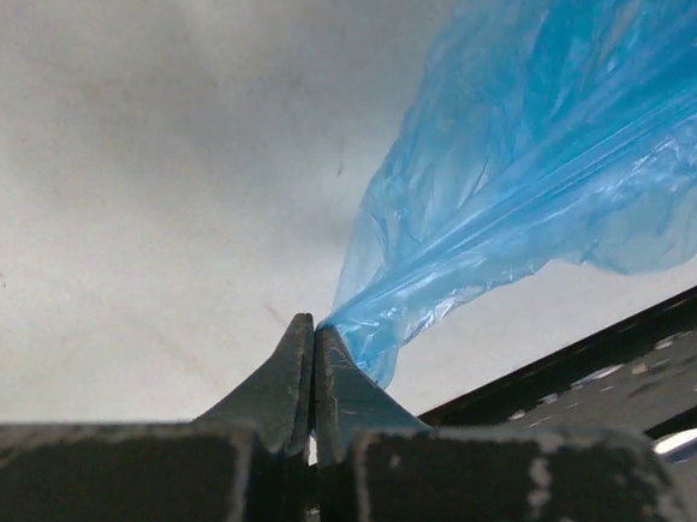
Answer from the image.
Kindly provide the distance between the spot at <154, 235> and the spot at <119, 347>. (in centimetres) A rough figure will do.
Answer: 5 centimetres
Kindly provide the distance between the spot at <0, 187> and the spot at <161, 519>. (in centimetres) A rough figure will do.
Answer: 19 centimetres
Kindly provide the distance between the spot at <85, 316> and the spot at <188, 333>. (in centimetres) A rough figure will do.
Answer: 4 centimetres
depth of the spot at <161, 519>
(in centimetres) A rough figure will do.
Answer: 3 centimetres
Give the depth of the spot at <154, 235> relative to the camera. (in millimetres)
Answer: 191 millimetres
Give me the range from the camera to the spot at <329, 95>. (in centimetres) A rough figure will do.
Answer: 20 centimetres
